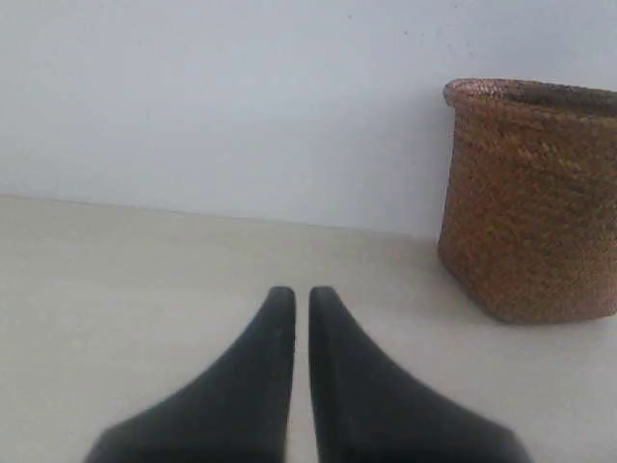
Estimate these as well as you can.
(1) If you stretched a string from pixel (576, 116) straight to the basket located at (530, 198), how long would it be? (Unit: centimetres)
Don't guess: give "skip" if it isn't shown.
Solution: 8.3 cm.
